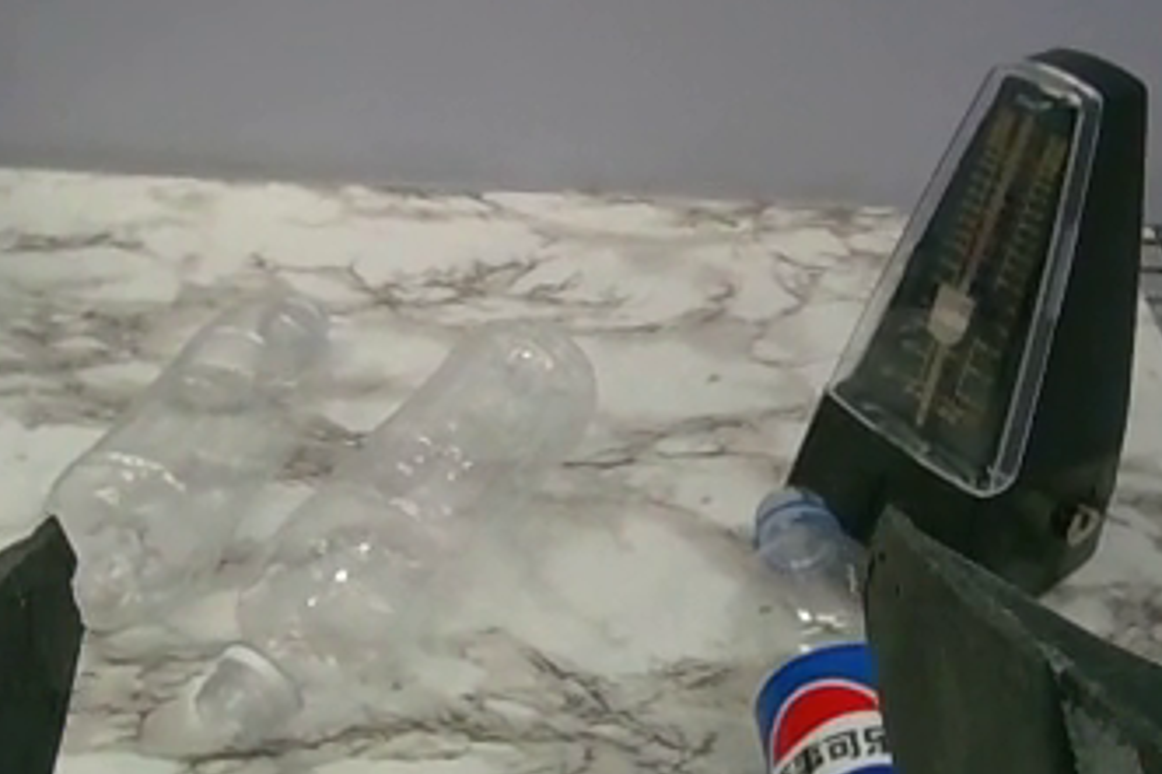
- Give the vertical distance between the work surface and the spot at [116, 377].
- Roughly 0.0 cm.
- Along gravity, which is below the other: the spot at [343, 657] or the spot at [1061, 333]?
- The spot at [343, 657].
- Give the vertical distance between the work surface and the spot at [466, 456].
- Roughly 4.9 cm.
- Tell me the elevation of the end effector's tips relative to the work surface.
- Roughly 28.1 cm.
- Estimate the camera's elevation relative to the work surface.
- Roughly 38.7 cm.
